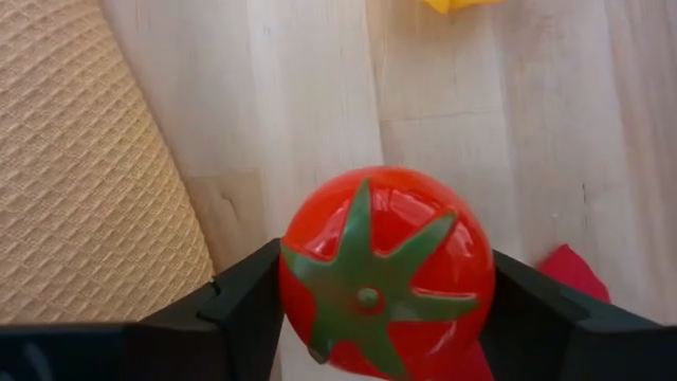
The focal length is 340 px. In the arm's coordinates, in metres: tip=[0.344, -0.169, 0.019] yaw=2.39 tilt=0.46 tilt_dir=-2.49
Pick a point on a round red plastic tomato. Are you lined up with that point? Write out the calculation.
Round red plastic tomato: at (386, 269)
Spot straight below the gripper: (373, 253)
Error right in the picture ≈ -0.003 m
Error up in the picture ≈ -0.001 m
Picture right, in the arm's axes = (cos(yaw), sin(yaw)) = (cos(2.39), sin(2.39)) = (-0.731, 0.683)
Picture up, in the arm's axes = (-sin(yaw), cos(yaw)) = (-0.683, -0.731)
Move = error right * picture right + error up * picture up = -0.003 * (-0.731, 0.683) + (-0.001) * (-0.683, -0.731) = (0.003, -0.001) m
Goal = tip + move = (0.344, -0.169) + (0.003, -0.001) = (0.347, -0.170) m
Length of the move = sqrt(0.003^2 + (-0.001)^2) = 0.003 m
Lined up (within 0.02 m)? 0.003 < 0.02, so yes
